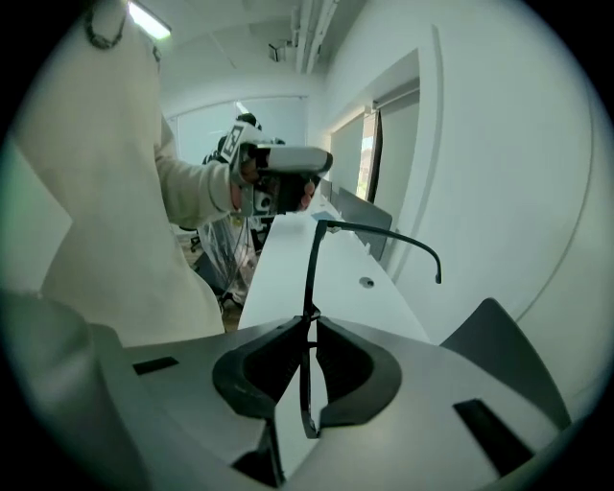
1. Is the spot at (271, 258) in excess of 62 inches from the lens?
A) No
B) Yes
A
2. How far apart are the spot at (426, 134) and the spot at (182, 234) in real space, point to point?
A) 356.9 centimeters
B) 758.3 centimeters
A
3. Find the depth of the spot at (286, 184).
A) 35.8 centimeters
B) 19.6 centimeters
B
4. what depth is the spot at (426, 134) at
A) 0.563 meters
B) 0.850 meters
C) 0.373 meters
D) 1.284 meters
C
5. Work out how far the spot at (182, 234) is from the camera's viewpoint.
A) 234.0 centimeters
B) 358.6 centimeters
A
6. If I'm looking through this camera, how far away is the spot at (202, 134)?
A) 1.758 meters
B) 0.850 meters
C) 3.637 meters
A
